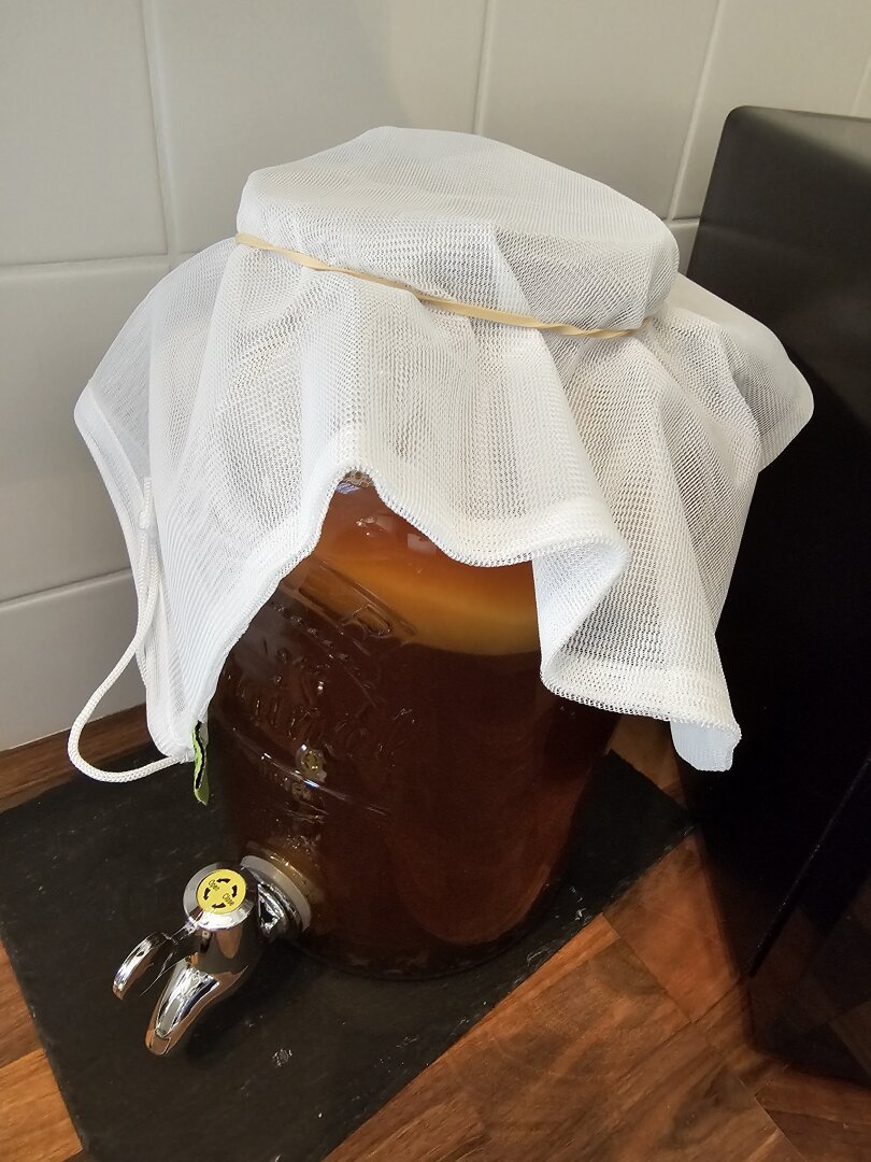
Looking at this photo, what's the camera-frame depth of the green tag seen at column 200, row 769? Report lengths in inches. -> 17.7
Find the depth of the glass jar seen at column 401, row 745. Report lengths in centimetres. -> 43.3
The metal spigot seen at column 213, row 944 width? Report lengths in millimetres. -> 34
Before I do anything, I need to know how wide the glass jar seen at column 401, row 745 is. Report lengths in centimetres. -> 18.1
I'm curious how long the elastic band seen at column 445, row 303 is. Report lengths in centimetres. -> 12.7
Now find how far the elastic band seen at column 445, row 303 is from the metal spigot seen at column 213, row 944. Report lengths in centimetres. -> 25.3
